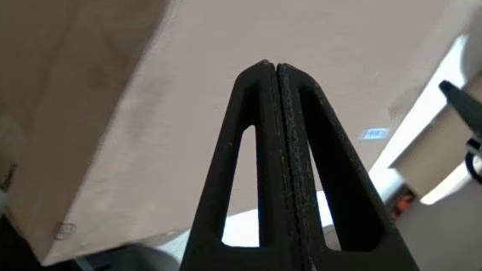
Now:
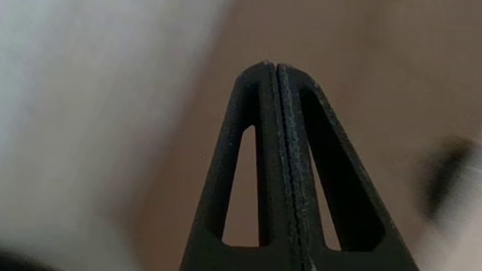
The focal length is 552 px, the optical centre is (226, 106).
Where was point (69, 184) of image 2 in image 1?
out of view
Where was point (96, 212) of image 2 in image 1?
out of view
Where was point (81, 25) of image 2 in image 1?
out of view
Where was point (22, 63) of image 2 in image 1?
out of view
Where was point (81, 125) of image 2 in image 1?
out of view
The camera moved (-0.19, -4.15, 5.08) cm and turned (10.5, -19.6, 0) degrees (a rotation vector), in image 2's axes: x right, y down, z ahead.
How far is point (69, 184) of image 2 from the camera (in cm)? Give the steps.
Match in image 1: out of view, so can't triangulate
Depth by eye ≈ 28.3 cm
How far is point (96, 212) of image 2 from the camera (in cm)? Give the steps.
Match in image 1: out of view, so can't triangulate
Depth by eye ≈ 29.9 cm
